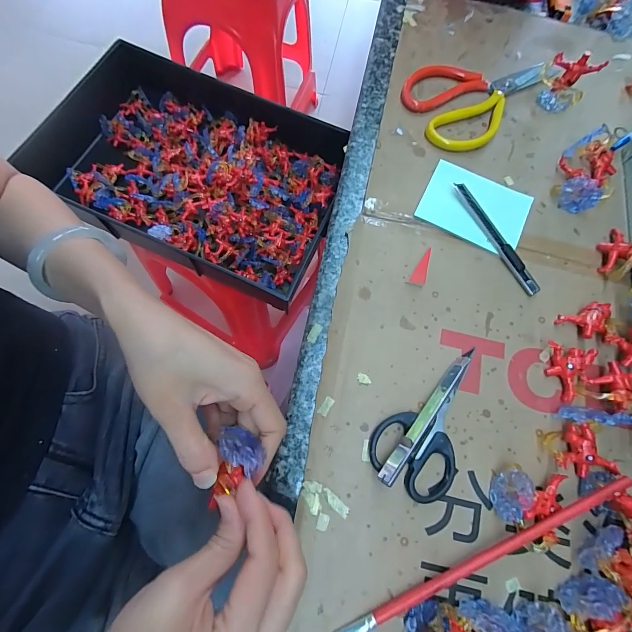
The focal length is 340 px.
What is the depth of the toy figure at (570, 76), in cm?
36.6
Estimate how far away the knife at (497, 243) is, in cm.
32.2
